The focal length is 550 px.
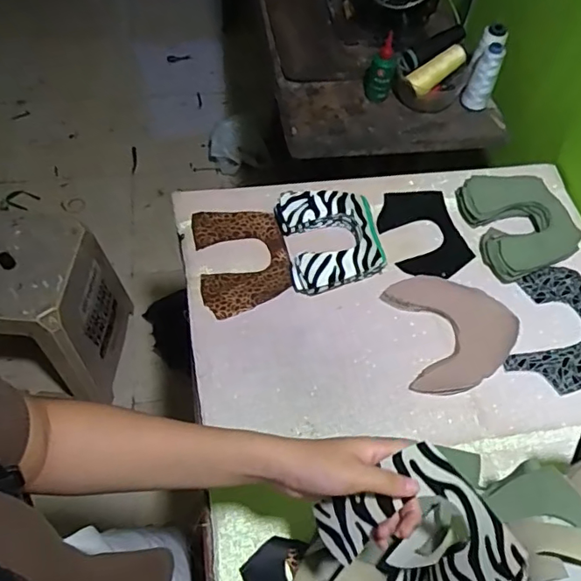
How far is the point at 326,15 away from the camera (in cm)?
108.5

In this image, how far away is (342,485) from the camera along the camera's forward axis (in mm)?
412

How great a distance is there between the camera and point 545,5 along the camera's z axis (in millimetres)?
884

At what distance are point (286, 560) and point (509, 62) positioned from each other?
0.896 meters

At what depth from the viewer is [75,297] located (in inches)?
45.76

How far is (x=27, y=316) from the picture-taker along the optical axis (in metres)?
1.053

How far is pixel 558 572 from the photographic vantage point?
0.428 metres

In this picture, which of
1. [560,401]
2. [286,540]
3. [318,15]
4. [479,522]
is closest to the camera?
[479,522]

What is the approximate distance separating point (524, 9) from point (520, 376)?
0.647m

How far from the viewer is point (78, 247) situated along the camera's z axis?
3.679 feet

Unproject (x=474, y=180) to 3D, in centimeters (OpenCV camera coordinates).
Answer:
(27.3, -16.3, 80.9)

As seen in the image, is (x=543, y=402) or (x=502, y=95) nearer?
(x=543, y=402)

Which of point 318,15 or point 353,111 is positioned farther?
point 318,15

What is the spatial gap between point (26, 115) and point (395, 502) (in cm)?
192.7

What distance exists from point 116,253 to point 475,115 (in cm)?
107.9

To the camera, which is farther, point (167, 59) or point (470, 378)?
point (167, 59)

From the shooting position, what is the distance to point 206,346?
0.675 meters

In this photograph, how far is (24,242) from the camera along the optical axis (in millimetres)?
1138

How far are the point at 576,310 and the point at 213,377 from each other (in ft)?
1.624

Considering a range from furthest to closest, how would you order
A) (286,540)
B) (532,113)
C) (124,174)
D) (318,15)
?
(124,174) → (318,15) → (532,113) → (286,540)

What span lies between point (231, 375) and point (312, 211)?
0.862 feet

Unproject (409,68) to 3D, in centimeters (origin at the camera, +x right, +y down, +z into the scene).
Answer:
(20.6, -38.5, 95.0)

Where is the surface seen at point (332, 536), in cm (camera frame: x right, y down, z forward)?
(3.4, 20.4, 45.2)
